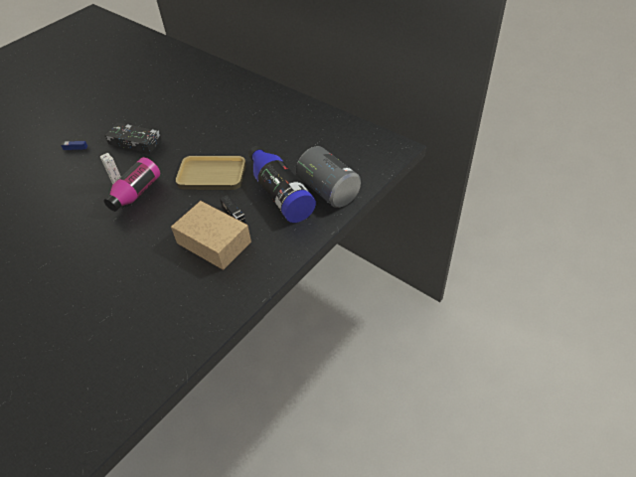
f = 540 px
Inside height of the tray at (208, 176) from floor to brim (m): 0.01 m
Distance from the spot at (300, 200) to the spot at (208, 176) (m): 0.24 m
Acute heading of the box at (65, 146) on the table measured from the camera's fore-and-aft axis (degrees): 86 degrees
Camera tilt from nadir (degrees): 41 degrees
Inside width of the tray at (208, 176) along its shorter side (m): 0.08 m
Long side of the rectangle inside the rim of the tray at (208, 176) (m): 0.12 m
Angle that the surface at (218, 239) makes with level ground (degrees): 0 degrees
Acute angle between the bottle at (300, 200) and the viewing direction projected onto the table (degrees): 27 degrees
